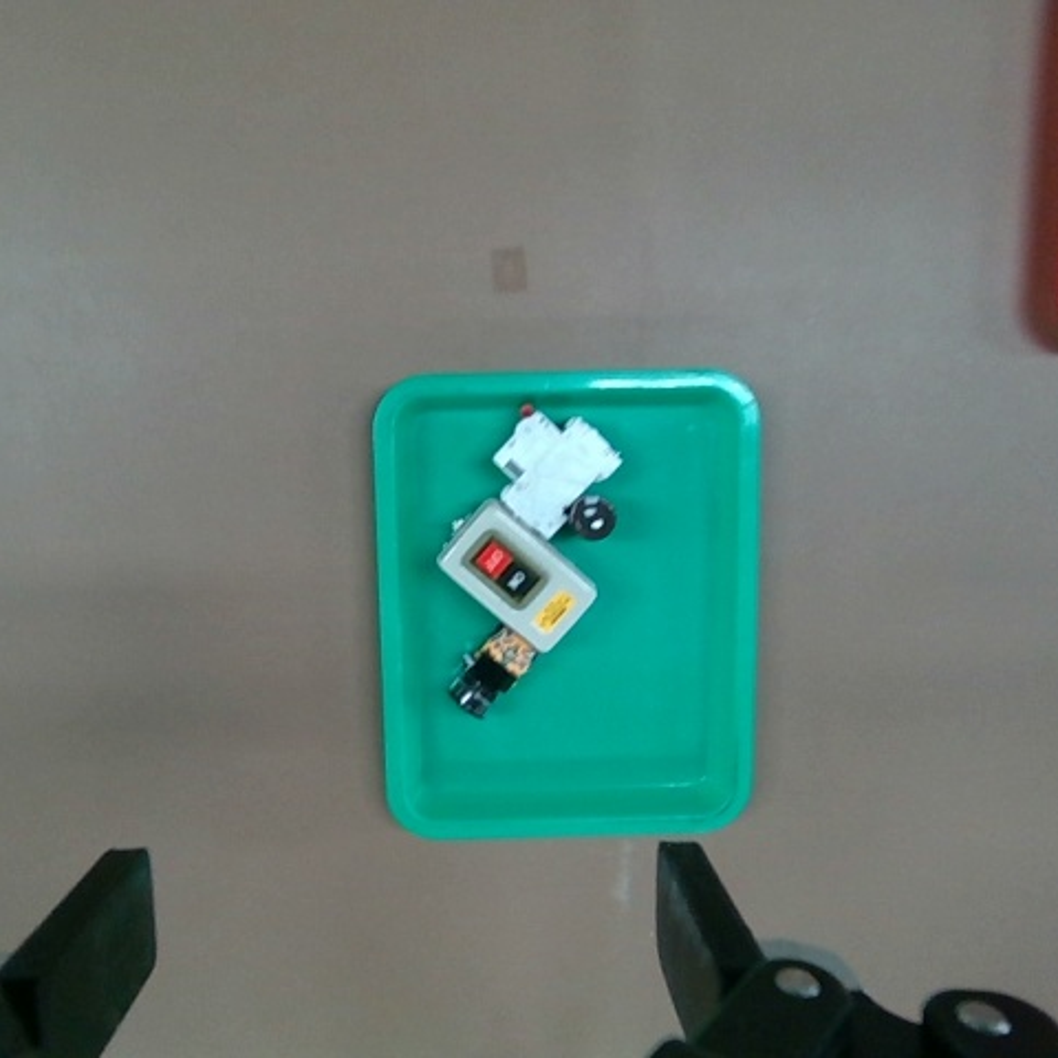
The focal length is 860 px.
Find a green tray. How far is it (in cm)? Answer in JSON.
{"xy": [624, 737], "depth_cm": 63.6}
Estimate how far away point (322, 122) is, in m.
0.58
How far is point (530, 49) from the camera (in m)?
0.57
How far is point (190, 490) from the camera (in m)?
0.61
